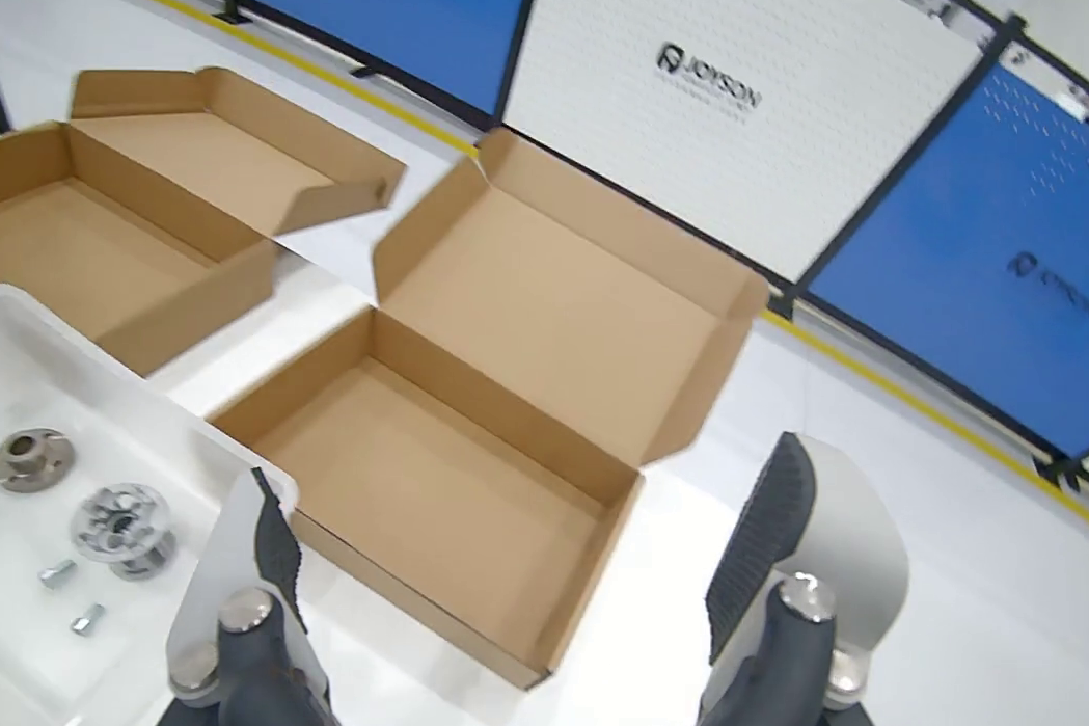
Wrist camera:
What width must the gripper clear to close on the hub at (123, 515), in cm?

6.8 cm.

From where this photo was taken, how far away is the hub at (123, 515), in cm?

32.6 cm.

